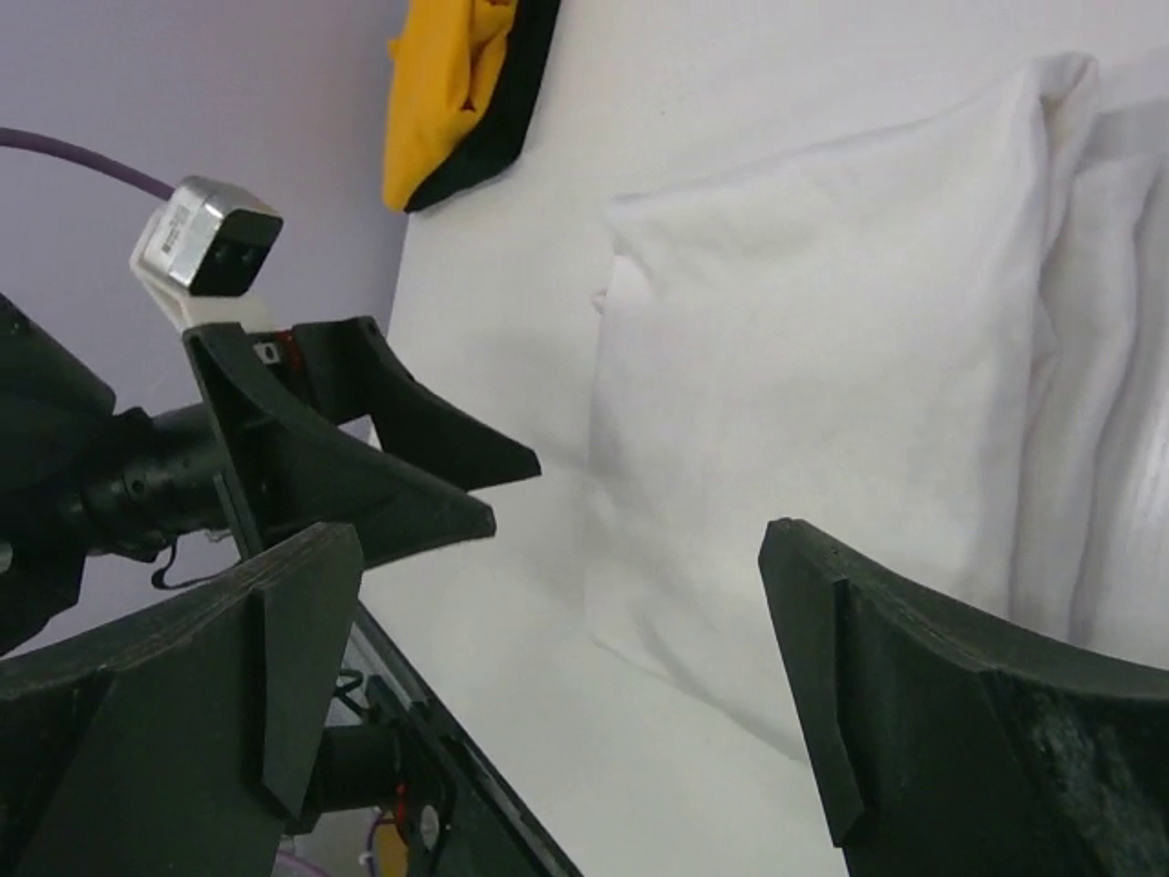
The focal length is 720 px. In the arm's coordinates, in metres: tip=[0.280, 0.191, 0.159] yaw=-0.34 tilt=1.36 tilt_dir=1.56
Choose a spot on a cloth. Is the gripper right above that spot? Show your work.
Cloth: pixel (817, 348)
Spot straight below the gripper: (946, 578)
Error right in the image ~ -0.019 m
Error up in the image ~ 0.080 m
Image right, in the arm's axes = (cos(yaw), sin(yaw)) = (cos(-0.34), sin(-0.34)) = (0.943, -0.333)
Image up, in the arm's axes = (-sin(yaw), cos(yaw)) = (0.333, 0.943)
Move = error right * image right + error up * image up = -0.019 * (0.943, -0.333) + 0.080 * (0.333, 0.943) = (0.009, 0.082) m
New position = tip + move = (0.280, 0.191) + (0.009, 0.082) = (0.289, 0.273) m
Length of the move = sqrt(0.009**2 + 0.082**2) = 0.082 m
Lined up (within 0.02 m)? 0.082 >= 0.02, so no
